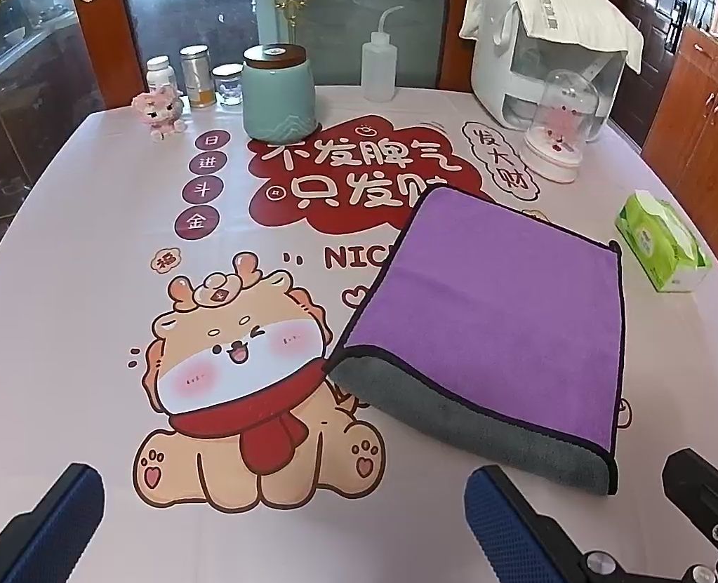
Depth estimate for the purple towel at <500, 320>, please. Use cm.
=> 42.9 cm
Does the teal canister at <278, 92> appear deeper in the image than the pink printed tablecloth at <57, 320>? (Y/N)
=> Y
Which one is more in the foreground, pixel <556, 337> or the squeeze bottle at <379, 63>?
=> pixel <556, 337>
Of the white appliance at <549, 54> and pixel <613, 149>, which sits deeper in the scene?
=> pixel <613, 149>
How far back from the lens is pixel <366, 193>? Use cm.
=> 54.9 cm
